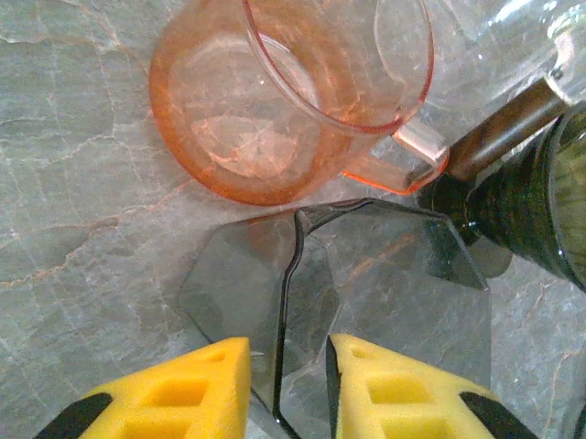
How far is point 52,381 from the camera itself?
14.2 cm

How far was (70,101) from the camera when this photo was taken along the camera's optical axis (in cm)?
15.2

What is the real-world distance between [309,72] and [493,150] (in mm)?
110

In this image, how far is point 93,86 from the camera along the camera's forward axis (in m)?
0.157

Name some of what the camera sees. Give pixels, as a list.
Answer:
- orange transparent cup [275,101]

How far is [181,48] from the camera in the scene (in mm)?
171

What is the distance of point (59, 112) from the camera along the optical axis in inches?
5.89

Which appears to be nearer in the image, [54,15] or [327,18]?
[54,15]

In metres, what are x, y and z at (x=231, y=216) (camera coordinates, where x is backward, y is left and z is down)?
(-0.181, 0.029, -0.002)

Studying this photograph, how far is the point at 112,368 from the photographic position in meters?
0.152

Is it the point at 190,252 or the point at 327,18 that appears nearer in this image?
the point at 190,252

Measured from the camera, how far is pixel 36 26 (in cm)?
14.8

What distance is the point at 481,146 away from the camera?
0.635 feet

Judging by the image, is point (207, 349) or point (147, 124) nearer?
point (207, 349)

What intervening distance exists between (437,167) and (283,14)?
0.126m

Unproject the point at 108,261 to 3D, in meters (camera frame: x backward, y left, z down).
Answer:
(-0.154, 0.077, 0.018)

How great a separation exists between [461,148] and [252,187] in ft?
0.395

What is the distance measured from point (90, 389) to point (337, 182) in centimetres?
15.8
